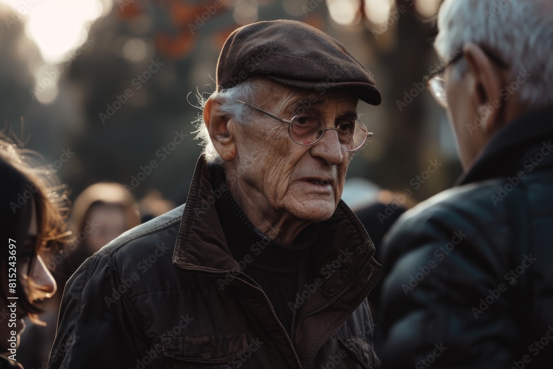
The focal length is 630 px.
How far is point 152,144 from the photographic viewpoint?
24.1 m

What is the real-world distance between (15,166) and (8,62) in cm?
3128

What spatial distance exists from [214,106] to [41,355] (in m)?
2.44

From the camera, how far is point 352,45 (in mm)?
18281

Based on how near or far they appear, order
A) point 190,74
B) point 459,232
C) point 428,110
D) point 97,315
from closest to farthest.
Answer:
1. point 459,232
2. point 97,315
3. point 428,110
4. point 190,74

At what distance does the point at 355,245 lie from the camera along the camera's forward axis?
2916 millimetres

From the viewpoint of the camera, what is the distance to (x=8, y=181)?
266 centimetres

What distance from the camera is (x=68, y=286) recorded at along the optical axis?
2570 millimetres

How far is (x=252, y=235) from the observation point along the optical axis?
9.16 ft

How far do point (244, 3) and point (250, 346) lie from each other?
21.2 meters

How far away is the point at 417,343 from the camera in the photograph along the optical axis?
1468 millimetres

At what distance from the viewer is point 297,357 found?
97.7 inches

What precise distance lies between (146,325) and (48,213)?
33.5 inches

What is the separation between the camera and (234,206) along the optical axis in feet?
9.21

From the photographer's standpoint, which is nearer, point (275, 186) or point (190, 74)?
point (275, 186)

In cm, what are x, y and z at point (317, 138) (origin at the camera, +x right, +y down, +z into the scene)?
(18, -21, 285)

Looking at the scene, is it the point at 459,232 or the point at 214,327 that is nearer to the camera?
the point at 459,232

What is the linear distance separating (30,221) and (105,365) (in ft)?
2.60

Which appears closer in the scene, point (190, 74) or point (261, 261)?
point (261, 261)

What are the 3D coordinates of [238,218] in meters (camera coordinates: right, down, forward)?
(-0.17, 0.15, 2.79)

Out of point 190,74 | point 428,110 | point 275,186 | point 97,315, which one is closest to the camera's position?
point 97,315

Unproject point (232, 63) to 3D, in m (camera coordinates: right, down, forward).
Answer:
(-0.20, -0.55, 2.88)

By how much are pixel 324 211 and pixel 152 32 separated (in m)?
23.6
